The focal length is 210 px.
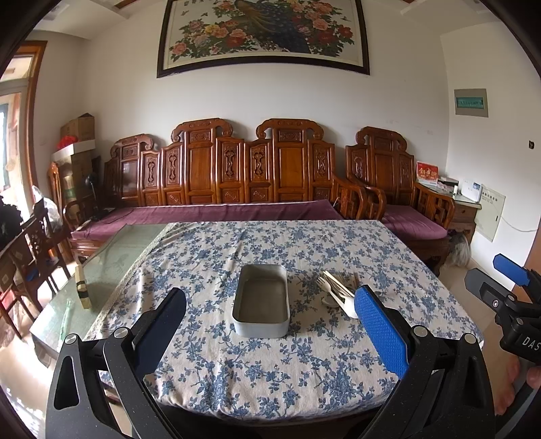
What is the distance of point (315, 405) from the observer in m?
0.261

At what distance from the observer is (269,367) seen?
0.343 m

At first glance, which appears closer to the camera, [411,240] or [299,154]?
[411,240]

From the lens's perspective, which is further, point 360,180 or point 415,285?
point 360,180

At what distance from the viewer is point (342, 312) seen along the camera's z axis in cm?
47.0

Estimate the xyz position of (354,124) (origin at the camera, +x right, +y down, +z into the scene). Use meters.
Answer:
(0.703, -0.878, 1.474)

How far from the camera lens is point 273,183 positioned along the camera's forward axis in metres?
1.559

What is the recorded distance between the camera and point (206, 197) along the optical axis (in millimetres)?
1580

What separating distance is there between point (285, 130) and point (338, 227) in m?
0.957

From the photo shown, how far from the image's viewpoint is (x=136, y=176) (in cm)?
153.4

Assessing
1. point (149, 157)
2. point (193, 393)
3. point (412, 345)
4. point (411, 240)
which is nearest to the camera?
point (412, 345)

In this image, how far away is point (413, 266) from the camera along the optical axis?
0.619 metres

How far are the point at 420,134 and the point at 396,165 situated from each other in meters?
0.471

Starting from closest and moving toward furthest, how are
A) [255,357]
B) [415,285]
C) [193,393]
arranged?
[193,393]
[255,357]
[415,285]

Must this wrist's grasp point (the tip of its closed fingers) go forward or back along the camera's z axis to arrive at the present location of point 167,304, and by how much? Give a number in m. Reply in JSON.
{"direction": "back", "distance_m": 0.040}

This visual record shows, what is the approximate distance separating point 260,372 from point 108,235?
4.280 ft

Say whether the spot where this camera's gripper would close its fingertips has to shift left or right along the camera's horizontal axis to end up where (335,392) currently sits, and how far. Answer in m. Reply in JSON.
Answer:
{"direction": "right", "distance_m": 0.120}

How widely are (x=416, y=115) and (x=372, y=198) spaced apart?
3.821 feet

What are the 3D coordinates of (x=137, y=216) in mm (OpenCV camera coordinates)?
(-1023, -105, 1367)

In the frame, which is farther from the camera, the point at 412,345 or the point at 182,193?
the point at 182,193

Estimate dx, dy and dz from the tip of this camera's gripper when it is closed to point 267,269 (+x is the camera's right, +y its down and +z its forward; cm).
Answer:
(-0.7, 7.8, 44.7)

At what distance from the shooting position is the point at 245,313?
476mm

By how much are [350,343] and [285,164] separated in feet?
4.503

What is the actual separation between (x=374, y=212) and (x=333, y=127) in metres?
0.807

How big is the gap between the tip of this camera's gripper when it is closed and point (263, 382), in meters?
0.308

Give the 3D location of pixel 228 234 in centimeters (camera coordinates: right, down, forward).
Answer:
(-17.5, 1.9, 85.3)

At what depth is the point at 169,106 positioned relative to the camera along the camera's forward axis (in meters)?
1.388
